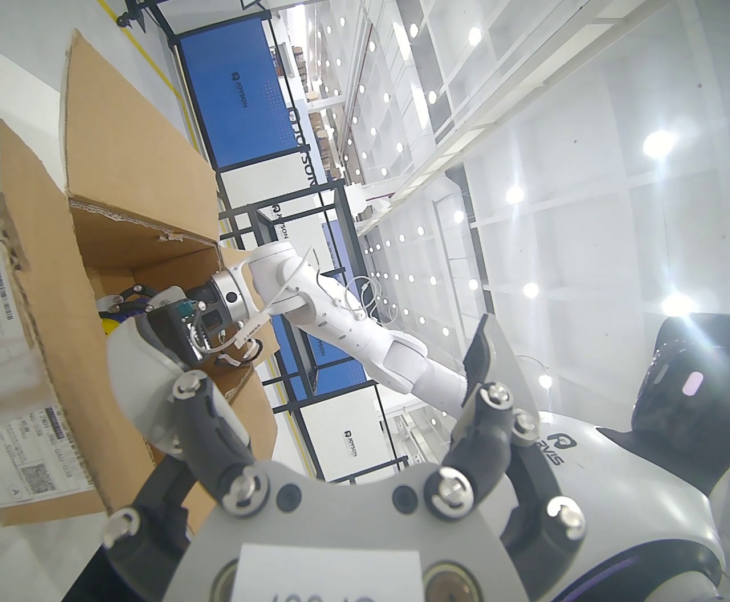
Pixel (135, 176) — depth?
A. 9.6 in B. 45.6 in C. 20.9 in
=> A
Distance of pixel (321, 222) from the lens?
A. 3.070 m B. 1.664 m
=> A
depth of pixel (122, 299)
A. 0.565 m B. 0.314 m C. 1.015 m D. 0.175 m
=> B
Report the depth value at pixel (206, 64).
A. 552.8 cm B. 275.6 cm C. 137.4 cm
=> B
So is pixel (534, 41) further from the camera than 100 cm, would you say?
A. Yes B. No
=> A
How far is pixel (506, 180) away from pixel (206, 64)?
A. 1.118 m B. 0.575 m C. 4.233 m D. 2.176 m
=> C
